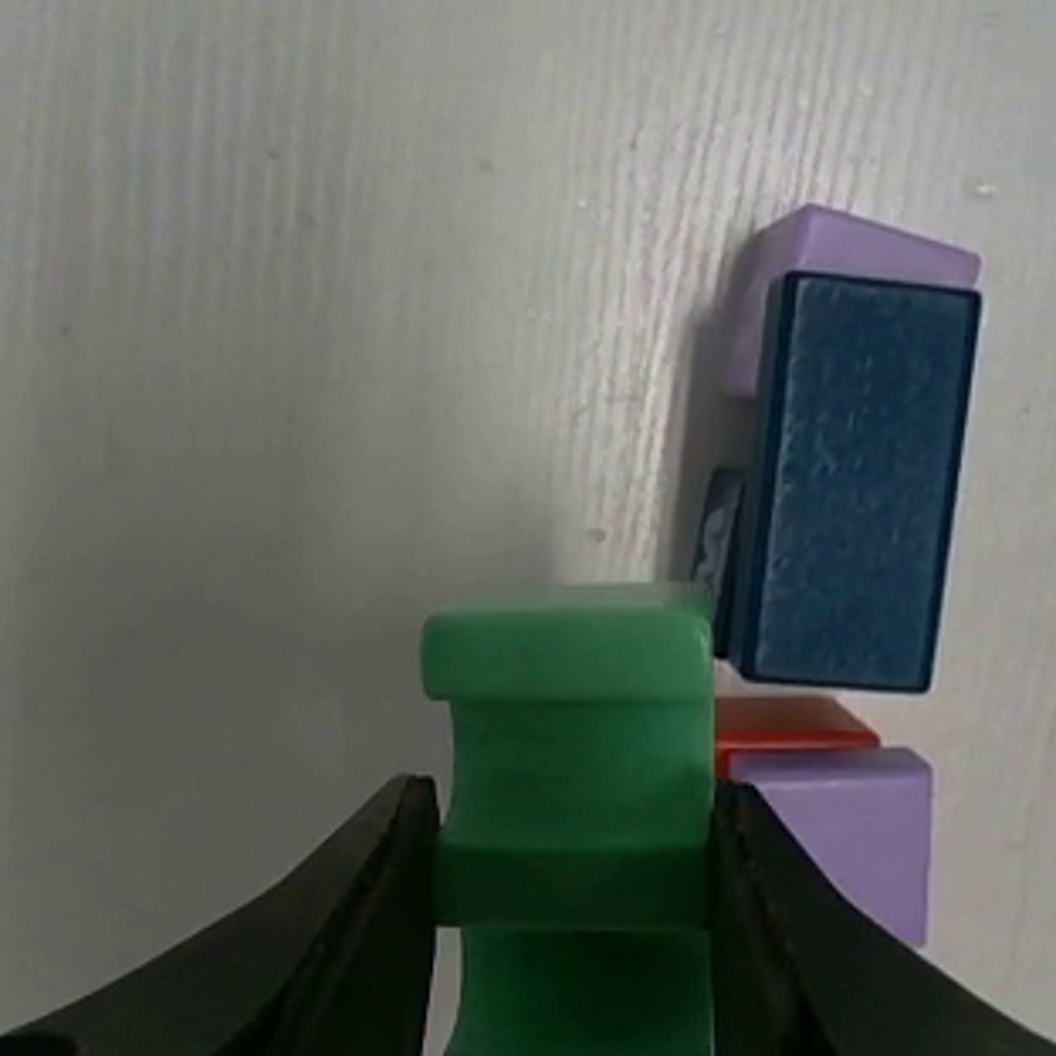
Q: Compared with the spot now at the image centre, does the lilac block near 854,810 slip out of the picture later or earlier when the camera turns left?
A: Earlier.
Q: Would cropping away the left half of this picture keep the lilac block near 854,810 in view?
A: Yes.
